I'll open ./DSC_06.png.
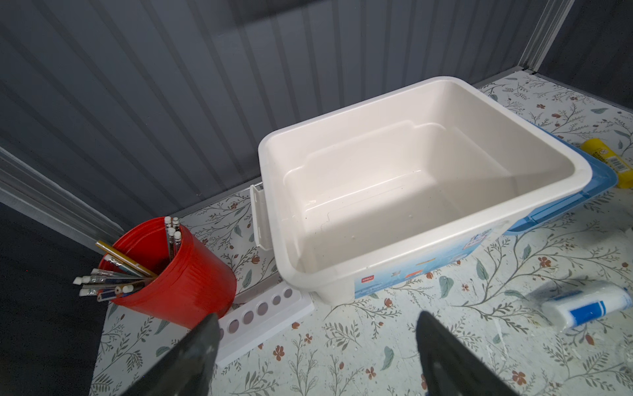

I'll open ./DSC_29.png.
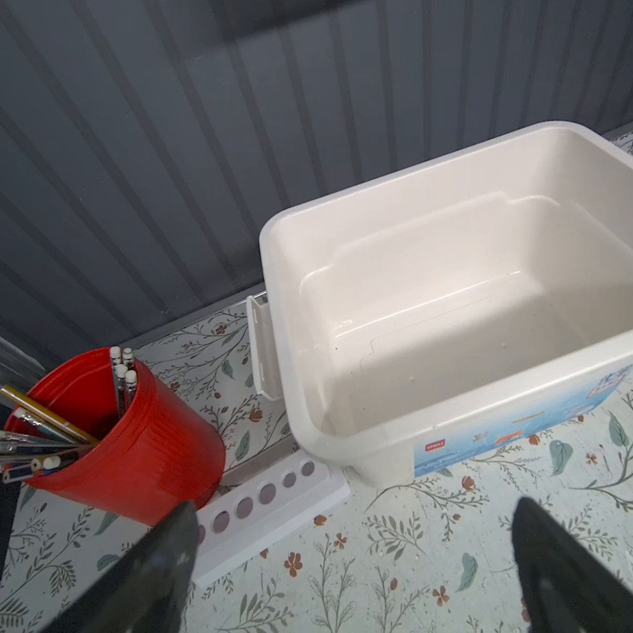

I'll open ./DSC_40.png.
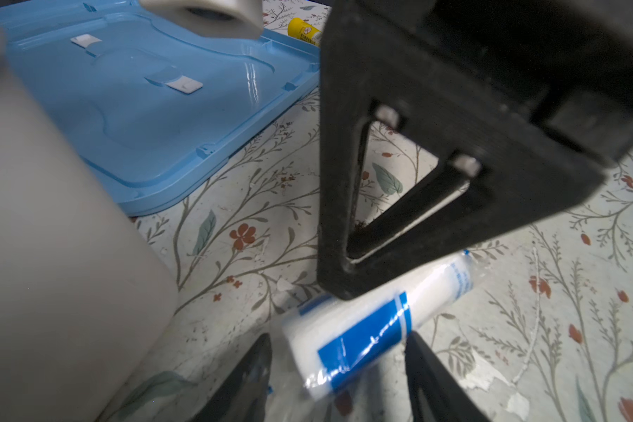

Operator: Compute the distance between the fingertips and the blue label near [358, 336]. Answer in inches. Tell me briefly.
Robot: 0.5 inches in a straight line.
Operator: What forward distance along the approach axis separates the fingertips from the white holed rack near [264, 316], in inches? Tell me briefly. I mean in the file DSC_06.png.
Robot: About 5.7 inches along the axis.
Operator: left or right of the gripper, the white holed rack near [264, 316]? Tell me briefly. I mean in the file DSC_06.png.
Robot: Left.
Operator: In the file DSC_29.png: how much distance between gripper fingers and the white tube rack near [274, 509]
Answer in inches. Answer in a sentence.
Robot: That's about 9.6 inches.
